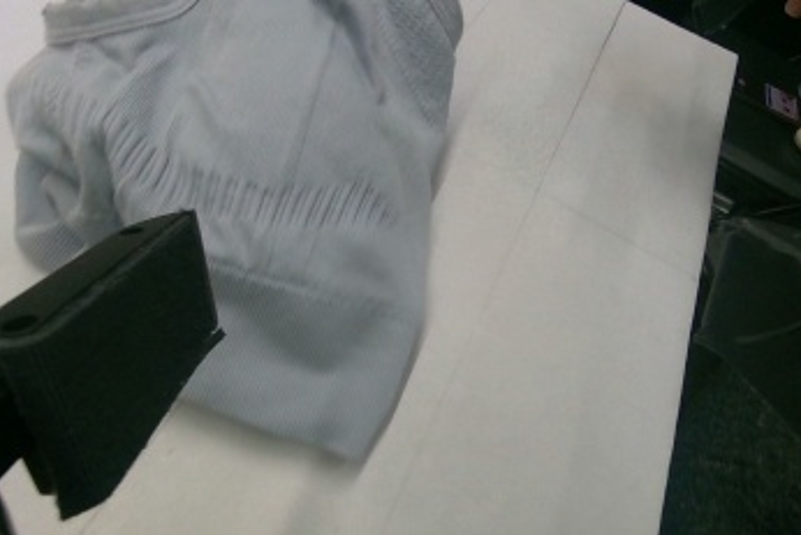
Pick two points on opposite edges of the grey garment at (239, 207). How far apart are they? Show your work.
Physical size ≈ 17.5 cm
Edge pixels: (17, 179), (428, 232)
Size in pixels = √((428 - 17)² + (232 - 179)²) = 414 px
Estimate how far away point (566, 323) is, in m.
0.252
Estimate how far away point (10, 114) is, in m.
0.193
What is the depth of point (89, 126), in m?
0.171
